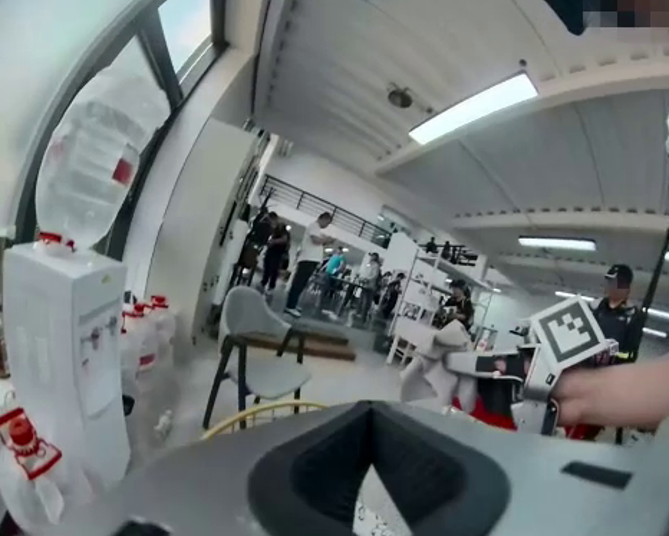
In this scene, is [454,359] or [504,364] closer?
[504,364]

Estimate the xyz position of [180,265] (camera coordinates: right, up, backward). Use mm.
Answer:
(-1127, 45, -1467)

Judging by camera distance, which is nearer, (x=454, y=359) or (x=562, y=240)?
(x=454, y=359)

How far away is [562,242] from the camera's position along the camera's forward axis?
2019mm

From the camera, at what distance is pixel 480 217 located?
3220 millimetres

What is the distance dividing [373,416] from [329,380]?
87.08 inches

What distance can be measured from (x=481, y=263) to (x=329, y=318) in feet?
10.787

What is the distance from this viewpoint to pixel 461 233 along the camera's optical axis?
12.523 feet

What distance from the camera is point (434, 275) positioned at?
338.3 centimetres

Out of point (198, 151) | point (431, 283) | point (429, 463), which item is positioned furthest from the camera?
point (431, 283)

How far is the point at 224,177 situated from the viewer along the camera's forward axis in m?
1.537

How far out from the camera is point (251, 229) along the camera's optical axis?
3181 millimetres

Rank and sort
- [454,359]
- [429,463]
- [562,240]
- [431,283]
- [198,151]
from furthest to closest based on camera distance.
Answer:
[431,283] > [562,240] > [198,151] > [454,359] > [429,463]

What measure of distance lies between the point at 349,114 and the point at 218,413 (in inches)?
122.95

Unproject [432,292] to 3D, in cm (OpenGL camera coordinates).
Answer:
(168.0, -39.9, -343.6)

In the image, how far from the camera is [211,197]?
1.518 m

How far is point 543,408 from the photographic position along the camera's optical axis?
13.1 centimetres

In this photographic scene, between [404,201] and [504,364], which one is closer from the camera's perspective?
[504,364]

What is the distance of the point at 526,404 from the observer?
5.76 inches

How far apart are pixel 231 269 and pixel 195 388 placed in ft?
5.024

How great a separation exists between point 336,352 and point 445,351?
2.587 metres

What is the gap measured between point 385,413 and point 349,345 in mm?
3255

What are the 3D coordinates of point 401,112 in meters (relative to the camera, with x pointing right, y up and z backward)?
(0.647, 1.691, -2.032)
